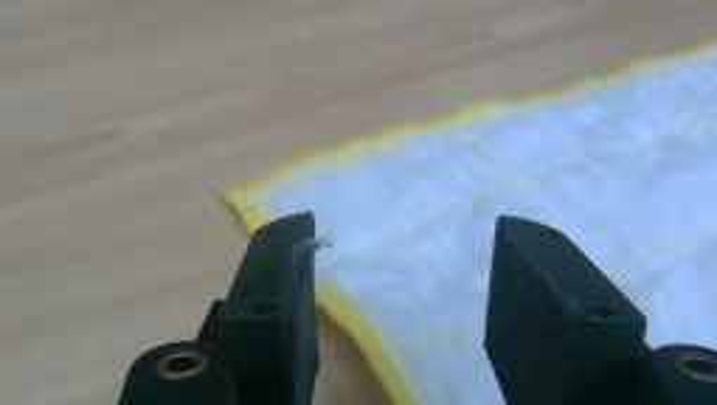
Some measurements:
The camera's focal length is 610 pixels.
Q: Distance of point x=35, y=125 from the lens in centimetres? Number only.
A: 23.8
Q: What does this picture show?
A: It shows the dark jaws of a gripper held open near the corner of a light, yellow-edged cloth lying on a wooden-looking surface.
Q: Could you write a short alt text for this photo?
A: An open black gripper hovers over a pale cloth with a yellow border on a wood-grain surface.
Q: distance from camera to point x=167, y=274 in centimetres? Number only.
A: 19.0
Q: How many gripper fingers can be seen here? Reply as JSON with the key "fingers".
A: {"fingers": 2}
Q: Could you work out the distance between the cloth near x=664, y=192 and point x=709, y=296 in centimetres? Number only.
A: 4.8
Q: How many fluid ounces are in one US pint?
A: One US pint contains 16 US fluid ounces.
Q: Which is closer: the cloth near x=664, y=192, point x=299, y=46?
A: cloth near x=664, y=192
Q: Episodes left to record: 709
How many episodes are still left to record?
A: There are 709 episodes left to record.
